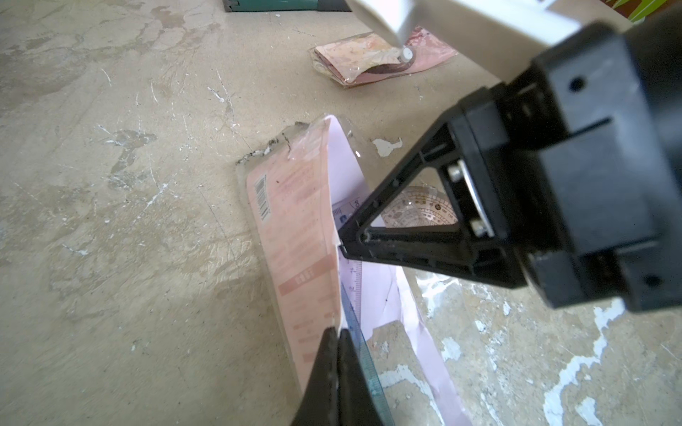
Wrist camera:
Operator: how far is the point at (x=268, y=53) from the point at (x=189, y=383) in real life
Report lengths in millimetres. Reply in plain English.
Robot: In the real scene, the point at (x=189, y=383) and the point at (x=268, y=53) are separated by 295 mm, point to point.
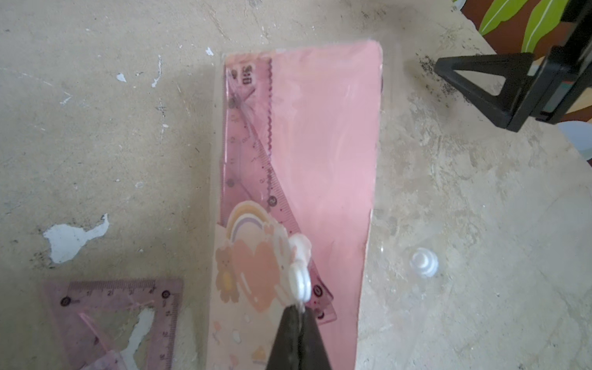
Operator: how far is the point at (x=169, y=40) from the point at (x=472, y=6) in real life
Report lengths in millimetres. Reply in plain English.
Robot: In the real scene, the point at (x=472, y=6) and the point at (x=169, y=40) are separated by 517 mm, point to point.
